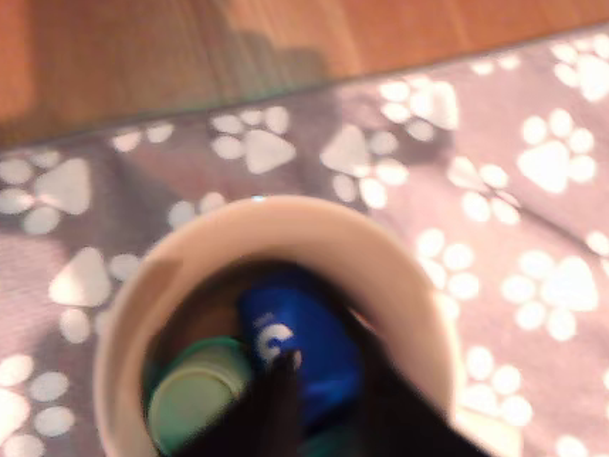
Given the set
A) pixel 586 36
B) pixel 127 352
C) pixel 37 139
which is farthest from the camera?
pixel 586 36

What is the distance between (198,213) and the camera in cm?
22.4

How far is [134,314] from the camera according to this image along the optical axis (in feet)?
0.488

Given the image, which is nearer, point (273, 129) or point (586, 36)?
point (273, 129)

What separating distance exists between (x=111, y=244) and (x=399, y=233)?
0.329 feet

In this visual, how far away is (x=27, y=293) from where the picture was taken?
209 mm

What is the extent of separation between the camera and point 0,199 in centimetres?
21.5

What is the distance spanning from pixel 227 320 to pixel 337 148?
7.5cm

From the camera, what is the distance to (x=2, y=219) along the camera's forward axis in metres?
0.213

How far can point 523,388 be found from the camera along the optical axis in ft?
0.751

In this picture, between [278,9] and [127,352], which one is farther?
[278,9]

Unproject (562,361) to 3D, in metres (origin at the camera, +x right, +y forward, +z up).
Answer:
(0.093, 0.232, -0.048)

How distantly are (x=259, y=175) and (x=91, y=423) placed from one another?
0.324 ft

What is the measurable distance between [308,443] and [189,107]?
0.425 ft

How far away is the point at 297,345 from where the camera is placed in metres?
0.178

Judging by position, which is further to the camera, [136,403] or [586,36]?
[586,36]

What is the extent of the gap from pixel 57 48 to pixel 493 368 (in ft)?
0.642

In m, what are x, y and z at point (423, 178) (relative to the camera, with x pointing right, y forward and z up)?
(0.043, 0.234, 0.018)

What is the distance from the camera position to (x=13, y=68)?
0.757 ft

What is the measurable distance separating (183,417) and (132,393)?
0.69 inches

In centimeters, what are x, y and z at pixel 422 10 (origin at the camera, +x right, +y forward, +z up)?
(4.8, 26.3, 8.9)

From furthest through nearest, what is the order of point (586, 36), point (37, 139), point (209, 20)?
point (586, 36) → point (209, 20) → point (37, 139)

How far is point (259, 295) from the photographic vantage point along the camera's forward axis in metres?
0.187
